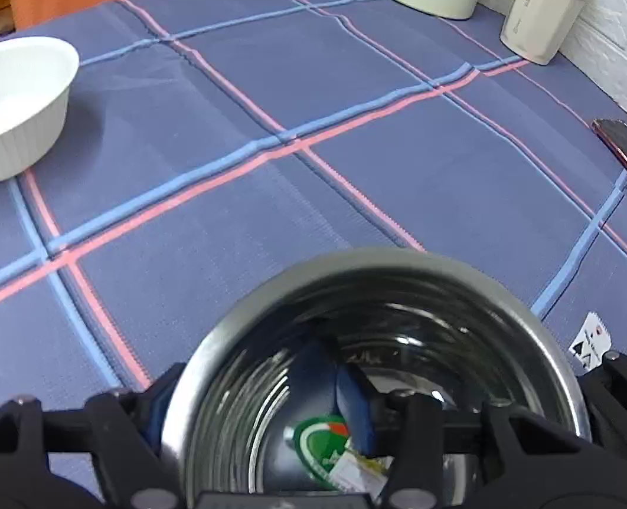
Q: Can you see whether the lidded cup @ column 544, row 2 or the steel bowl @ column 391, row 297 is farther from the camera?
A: lidded cup
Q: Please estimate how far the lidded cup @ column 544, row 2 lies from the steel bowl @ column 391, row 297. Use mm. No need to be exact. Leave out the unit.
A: 432
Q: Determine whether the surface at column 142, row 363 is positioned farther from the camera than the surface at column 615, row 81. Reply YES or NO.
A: NO.
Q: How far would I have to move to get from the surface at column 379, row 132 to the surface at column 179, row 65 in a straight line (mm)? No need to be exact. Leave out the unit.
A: 154
